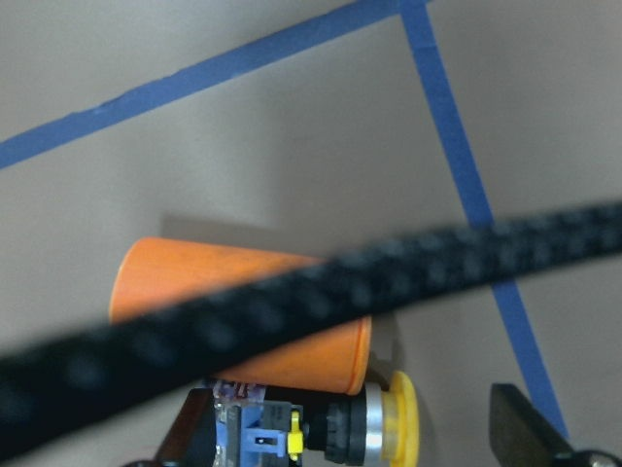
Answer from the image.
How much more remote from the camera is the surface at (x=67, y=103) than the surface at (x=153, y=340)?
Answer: 1.2 inches.
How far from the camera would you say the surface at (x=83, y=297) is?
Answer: 7.2 inches.
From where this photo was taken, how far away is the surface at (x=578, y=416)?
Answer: 7.4 inches.
